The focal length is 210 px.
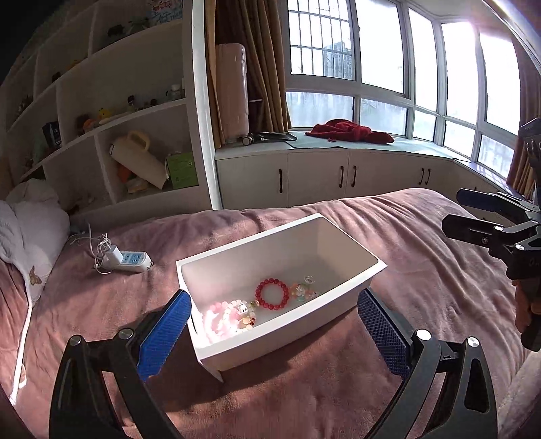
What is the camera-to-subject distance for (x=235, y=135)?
41.43 inches

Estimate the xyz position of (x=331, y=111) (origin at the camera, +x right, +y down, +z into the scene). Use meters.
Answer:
(0.489, -1.009, 1.466)

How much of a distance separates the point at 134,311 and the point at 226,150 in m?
0.907

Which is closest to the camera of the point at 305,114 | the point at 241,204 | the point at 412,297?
the point at 412,297

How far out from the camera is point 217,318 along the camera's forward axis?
1.107ft

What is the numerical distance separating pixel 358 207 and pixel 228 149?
0.768m

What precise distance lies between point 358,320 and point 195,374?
0.903 ft

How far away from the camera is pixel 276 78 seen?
41.05 inches

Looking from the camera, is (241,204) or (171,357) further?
(241,204)

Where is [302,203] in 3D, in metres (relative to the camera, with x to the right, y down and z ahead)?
(0.168, -0.167, 1.158)

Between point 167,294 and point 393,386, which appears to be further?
point 167,294

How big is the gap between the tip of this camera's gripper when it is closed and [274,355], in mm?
206

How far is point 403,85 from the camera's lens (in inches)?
52.92

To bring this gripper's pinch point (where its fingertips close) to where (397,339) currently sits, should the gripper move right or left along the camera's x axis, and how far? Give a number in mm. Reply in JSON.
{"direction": "right", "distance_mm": 51}

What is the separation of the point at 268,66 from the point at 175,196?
3.385 ft

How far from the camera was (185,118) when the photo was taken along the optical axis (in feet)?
1.926

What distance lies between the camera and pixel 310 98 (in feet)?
4.525

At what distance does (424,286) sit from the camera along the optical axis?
0.328m

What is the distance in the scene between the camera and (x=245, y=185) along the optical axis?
40.79 inches

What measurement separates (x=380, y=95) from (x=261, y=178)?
1439 millimetres

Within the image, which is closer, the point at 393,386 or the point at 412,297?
the point at 393,386

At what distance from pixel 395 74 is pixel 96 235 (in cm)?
246.6

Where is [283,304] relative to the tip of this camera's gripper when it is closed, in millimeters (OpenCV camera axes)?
(20, 93, 225)

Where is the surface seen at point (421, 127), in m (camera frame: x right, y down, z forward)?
(1.614, -1.152, 1.610)

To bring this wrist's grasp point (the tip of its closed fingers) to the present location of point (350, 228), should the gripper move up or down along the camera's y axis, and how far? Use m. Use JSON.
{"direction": "up", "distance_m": 0.048}

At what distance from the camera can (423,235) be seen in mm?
444

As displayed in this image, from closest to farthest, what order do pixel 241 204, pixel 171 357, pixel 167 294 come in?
pixel 171 357
pixel 167 294
pixel 241 204
